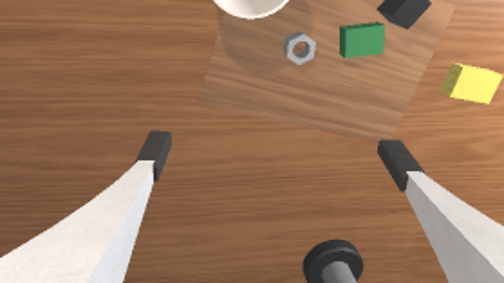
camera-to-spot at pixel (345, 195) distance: 56.3 cm
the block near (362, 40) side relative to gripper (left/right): right
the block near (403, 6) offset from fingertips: right by 15.6 cm, up by 1.8 cm, forward by 28.0 cm
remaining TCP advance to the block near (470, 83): 32.0 cm
